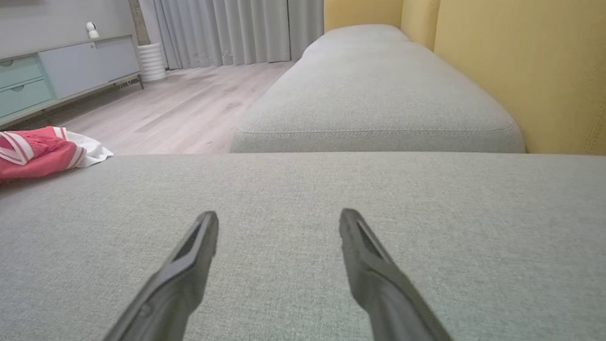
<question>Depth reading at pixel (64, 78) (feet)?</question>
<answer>about 6.8 feet</answer>
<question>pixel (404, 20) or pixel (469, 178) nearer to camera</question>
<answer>pixel (469, 178)</answer>
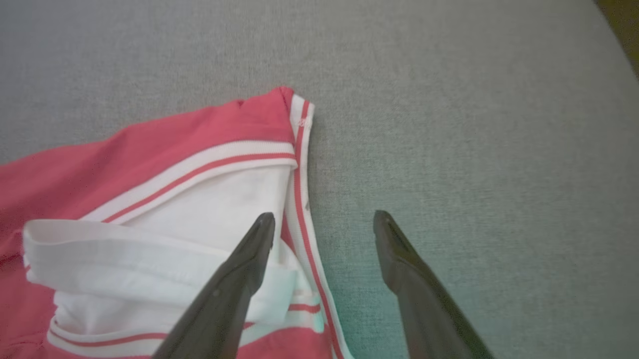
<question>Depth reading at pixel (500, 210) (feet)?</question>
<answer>about 0.5 feet</answer>
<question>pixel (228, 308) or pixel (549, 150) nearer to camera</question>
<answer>pixel (228, 308)</answer>
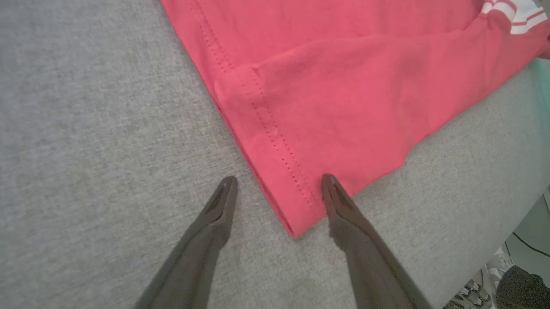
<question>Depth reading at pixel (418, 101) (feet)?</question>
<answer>about 0.5 feet</answer>
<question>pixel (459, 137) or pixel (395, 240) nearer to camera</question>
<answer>pixel (395, 240)</answer>
